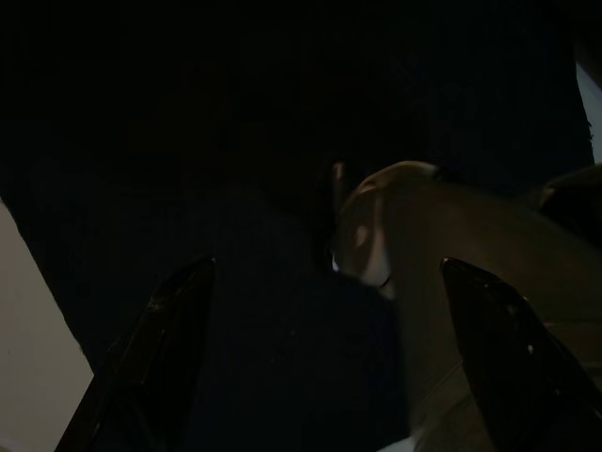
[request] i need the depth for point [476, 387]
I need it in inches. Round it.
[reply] From where the picture was taken, point [476, 387] is about 4 in away.
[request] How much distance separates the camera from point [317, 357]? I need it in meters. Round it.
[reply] Relative to the camera, point [317, 357] sits at a depth of 0.62 m.
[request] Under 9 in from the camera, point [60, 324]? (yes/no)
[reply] No.
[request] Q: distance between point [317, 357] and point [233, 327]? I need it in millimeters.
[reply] The distance from point [317, 357] to point [233, 327] is 148 mm.
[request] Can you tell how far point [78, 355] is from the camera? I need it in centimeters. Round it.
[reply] The camera is separated from point [78, 355] by 54 cm.
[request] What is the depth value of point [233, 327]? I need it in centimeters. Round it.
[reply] Point [233, 327] sits 60 cm from the camera.
